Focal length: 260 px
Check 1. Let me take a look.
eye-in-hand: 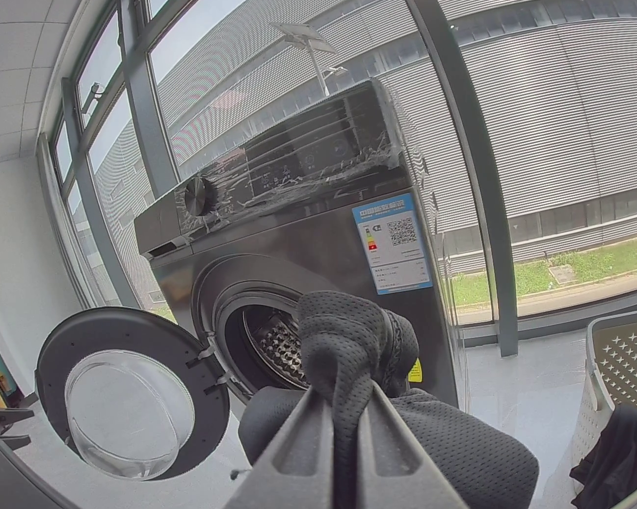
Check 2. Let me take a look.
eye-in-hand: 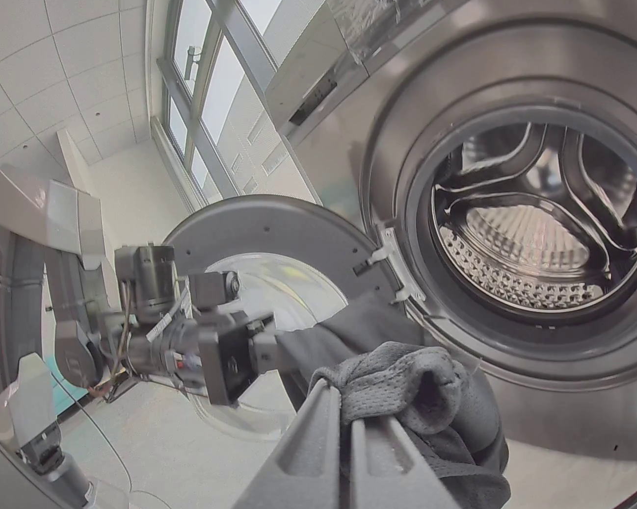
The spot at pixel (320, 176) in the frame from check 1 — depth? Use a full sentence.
Looking through the camera, the spot at pixel (320, 176) in the frame from check 1 is about 10.7 in away.

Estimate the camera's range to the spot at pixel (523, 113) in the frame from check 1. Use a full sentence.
The spot at pixel (523, 113) in the frame from check 1 lies at roughly 23.2 in from the camera.

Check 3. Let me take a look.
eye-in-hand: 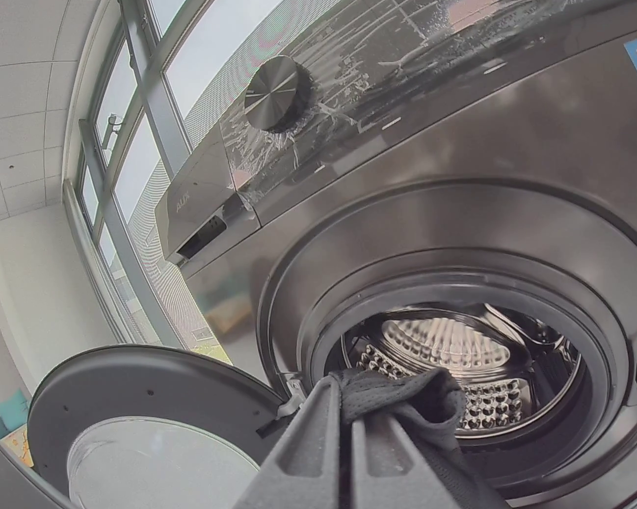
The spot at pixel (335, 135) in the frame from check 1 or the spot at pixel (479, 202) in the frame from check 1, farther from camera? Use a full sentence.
Measured from the camera, the farther of the spot at pixel (335, 135) in the frame from check 1 and the spot at pixel (479, 202) in the frame from check 1 is the spot at pixel (479, 202) in the frame from check 1.

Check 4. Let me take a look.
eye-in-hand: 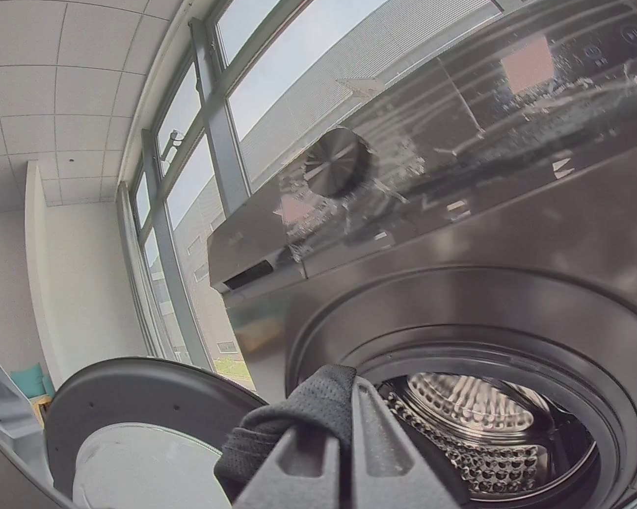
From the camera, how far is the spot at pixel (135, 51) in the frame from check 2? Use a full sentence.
The range from the camera to the spot at pixel (135, 51) in the frame from check 2 is 72.4 in.

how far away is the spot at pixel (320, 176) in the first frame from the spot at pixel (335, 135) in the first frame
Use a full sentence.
Between the spot at pixel (335, 135) in the first frame and the spot at pixel (320, 176) in the first frame, the distance is 1.9 in.

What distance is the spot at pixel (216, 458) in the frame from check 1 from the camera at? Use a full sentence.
The photo places the spot at pixel (216, 458) in the frame from check 1 at a depth of 30.1 in.

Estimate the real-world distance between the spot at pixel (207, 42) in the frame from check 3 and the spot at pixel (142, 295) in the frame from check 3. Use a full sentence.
The direct distance between the spot at pixel (207, 42) in the frame from check 3 and the spot at pixel (142, 295) in the frame from check 3 works out to 83.1 in.

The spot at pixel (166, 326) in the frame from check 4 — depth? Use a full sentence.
The camera's distance to the spot at pixel (166, 326) in the frame from check 4 comes out to 114.1 in.

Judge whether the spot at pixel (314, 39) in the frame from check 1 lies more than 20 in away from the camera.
Yes.

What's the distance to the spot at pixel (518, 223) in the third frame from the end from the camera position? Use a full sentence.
Seen from the camera, the spot at pixel (518, 223) in the third frame from the end lies at a depth of 17.9 in.

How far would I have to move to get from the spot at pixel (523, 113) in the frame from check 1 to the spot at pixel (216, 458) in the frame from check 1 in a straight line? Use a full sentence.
Going straight from the spot at pixel (523, 113) in the frame from check 1 to the spot at pixel (216, 458) in the frame from check 1 covers 63.0 in.

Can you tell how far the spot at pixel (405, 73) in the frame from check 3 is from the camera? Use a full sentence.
The camera's distance to the spot at pixel (405, 73) in the frame from check 3 comes out to 5.0 in.

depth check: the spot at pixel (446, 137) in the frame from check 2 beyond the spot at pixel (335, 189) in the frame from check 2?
No.

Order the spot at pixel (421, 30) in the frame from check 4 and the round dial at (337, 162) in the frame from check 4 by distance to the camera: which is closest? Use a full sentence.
Between the spot at pixel (421, 30) in the frame from check 4 and the round dial at (337, 162) in the frame from check 4, the lens is nearest to the round dial at (337, 162) in the frame from check 4.

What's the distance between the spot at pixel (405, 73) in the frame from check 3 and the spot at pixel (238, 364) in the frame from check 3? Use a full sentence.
The direct distance between the spot at pixel (405, 73) in the frame from check 3 and the spot at pixel (238, 364) in the frame from check 3 works out to 15.9 in.

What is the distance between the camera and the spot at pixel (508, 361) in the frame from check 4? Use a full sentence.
The spot at pixel (508, 361) in the frame from check 4 is at a depth of 5.8 in.

